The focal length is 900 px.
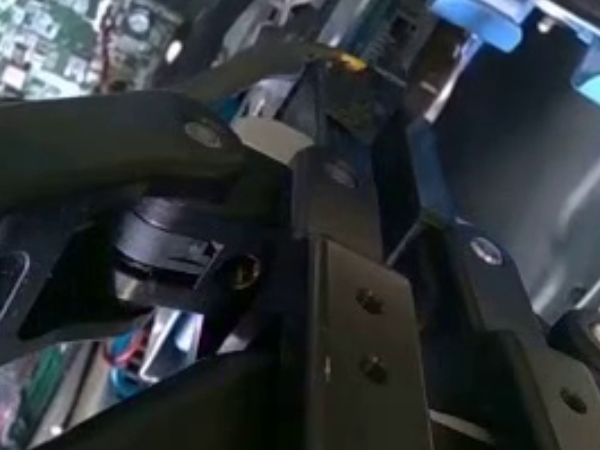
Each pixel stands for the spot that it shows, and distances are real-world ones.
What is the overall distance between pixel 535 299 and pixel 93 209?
129mm

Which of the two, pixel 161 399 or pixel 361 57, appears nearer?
pixel 161 399

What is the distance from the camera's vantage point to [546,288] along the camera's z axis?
199 mm

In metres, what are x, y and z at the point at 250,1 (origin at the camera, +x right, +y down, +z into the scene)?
(-0.012, -0.053, 0.208)

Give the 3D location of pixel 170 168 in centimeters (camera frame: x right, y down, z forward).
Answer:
(-1.4, -0.6, 10.1)

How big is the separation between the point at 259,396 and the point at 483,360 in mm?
30

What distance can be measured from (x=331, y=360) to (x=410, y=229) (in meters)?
0.050

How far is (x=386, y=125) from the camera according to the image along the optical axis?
150 mm

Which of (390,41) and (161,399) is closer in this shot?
(161,399)

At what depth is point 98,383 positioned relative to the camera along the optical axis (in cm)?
29.6

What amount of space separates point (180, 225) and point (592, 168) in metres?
0.127

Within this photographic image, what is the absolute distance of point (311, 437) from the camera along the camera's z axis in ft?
0.239

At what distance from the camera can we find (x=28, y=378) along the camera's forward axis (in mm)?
295

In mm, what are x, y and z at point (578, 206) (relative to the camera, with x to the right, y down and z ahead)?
(63, -4, 202)

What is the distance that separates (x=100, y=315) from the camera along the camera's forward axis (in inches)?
4.12

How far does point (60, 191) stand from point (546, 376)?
0.054m

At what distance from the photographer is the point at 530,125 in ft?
0.743

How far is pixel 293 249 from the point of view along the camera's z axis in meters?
0.099

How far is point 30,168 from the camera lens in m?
0.089
